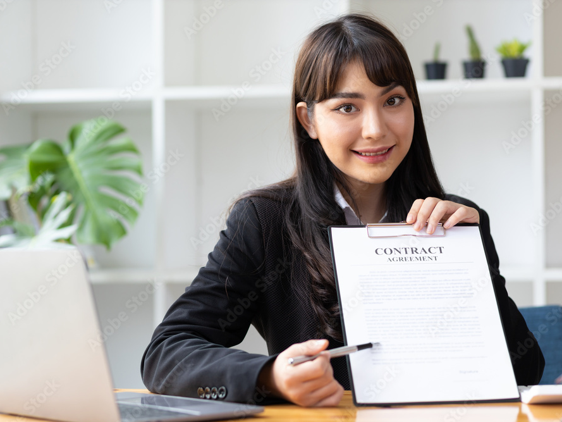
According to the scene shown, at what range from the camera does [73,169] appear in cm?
226

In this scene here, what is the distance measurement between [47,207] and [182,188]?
53 cm

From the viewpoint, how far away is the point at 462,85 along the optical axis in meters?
2.16

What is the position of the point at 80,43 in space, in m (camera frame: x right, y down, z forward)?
(-0.92, -0.77, 2.72)

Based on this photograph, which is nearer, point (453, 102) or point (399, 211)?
point (399, 211)

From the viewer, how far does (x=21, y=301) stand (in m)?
0.77

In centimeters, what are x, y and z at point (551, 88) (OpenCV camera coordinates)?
(98, -44, 212)

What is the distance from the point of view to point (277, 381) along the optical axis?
91cm

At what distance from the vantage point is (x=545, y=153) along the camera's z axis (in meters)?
2.41

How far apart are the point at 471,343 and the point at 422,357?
9 centimetres

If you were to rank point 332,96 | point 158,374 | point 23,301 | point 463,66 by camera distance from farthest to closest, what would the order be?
point 463,66
point 332,96
point 158,374
point 23,301

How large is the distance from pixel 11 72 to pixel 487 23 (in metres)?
2.06

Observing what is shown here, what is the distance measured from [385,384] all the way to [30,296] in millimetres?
528

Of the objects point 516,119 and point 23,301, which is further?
point 516,119

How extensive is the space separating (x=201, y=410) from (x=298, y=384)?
15cm

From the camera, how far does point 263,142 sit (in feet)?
8.74

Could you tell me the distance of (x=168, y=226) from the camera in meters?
2.35

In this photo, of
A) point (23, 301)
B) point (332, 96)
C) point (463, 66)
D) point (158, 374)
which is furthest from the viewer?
point (463, 66)

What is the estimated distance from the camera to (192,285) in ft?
4.16

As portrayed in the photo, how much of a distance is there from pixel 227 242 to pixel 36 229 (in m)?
1.27

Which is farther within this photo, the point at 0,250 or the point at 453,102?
the point at 453,102

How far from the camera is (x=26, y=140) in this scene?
2690 mm

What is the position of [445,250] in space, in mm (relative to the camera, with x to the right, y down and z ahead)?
(288, 69, 1027)
